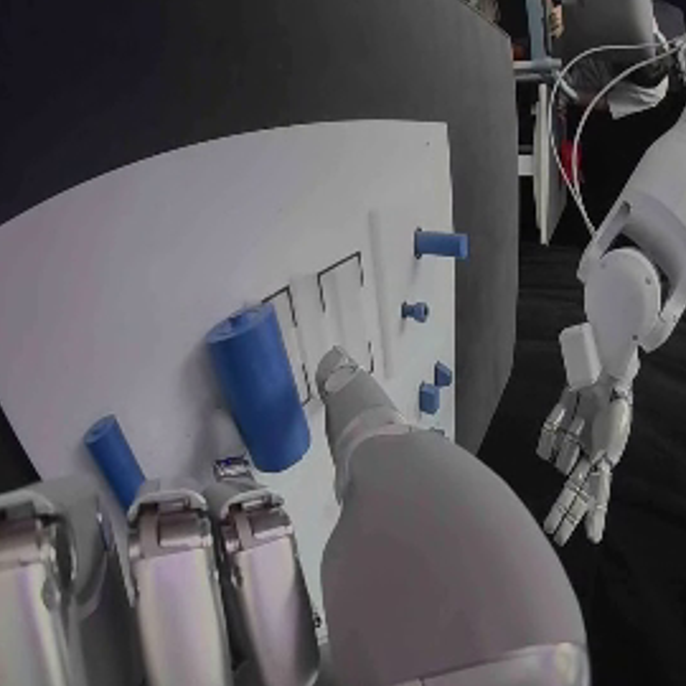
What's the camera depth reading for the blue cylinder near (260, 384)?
From where the picture was taken, the blue cylinder near (260, 384) is about 0.133 m away.
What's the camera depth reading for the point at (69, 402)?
From where the picture was taken, the point at (69, 402) is about 0.105 m away.
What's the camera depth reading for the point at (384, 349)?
From where the picture was taken, the point at (384, 349) is about 0.274 m away.
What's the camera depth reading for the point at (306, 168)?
From where the picture was taken, the point at (306, 168) is about 0.196 m away.
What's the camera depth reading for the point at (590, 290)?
From where the picture was taken, the point at (590, 290) is about 0.288 m away.
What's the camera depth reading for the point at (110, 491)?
From where the picture was taken, the point at (110, 491) is about 0.116 m away.
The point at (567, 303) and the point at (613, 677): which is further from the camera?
Between the point at (613, 677) and the point at (567, 303), the one that lies farther from the camera is the point at (567, 303).
